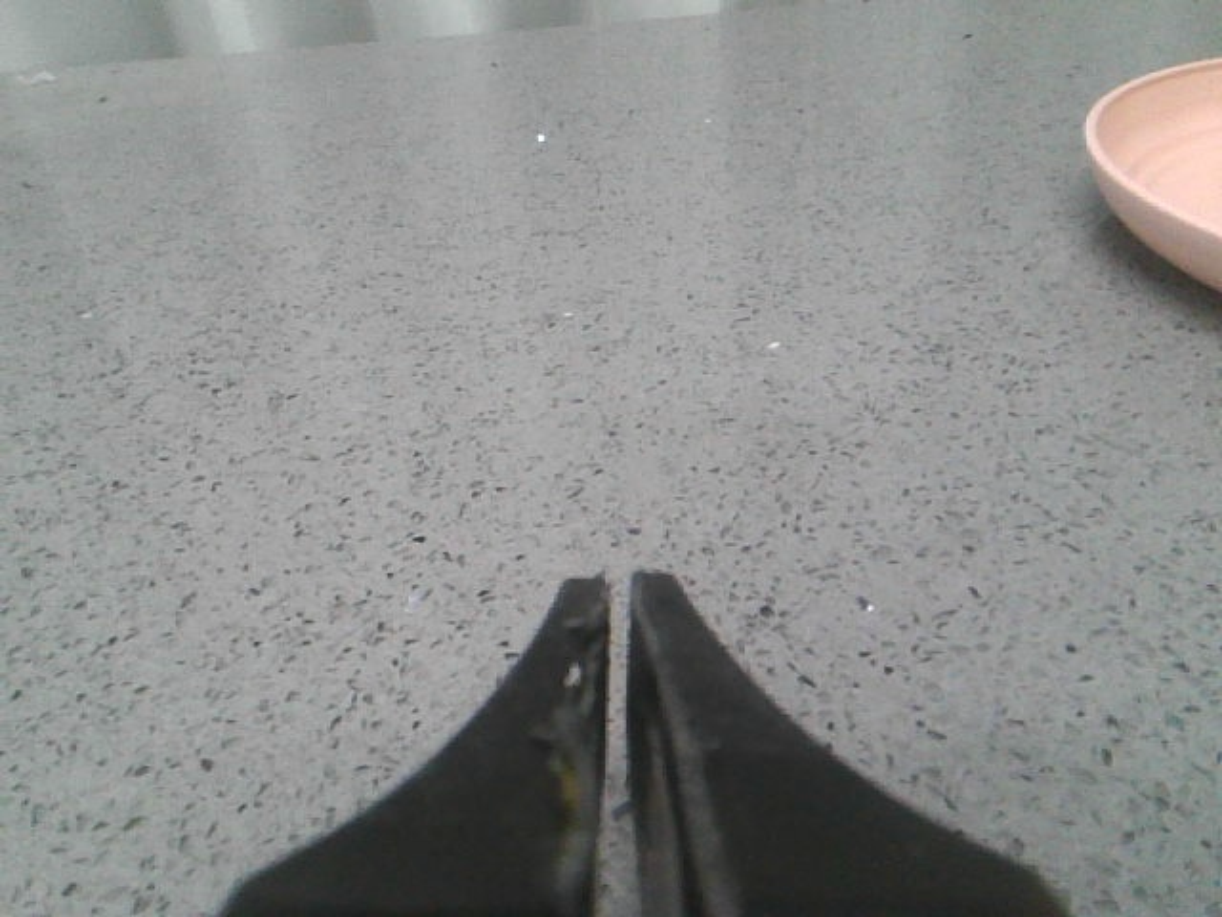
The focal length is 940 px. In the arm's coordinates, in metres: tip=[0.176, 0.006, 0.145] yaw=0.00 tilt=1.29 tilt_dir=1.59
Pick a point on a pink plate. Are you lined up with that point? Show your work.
Pink plate: pixel (1156, 128)
Spot straight below the gripper: (617, 855)
Offset right in the picture ≈ 0.182 m
Offset up in the picture ≈ 0.238 m
Picture right, in the arm's axes = (cos(yaw), sin(yaw)) = (cos(0.00), sin(0.00)) = (1.000, 0.000)
Picture up, in the arm's axes = (-sin(yaw), cos(yaw)) = (0.000, 1.000)
Move = offset right × picture right + offset up × picture up = 0.182 × (1.000, 0.000) + 0.238 × (0.000, 1.000) = (0.182, 0.238) m
Target = tip + move = (0.176, 0.006) + (0.182, 0.238) = (0.358, 0.244) m
Length of the move = √(0.182² + 0.238²) = 0.300 m
Lined up (within 0.02 m)? 0.300 ≥ 0.02, so no
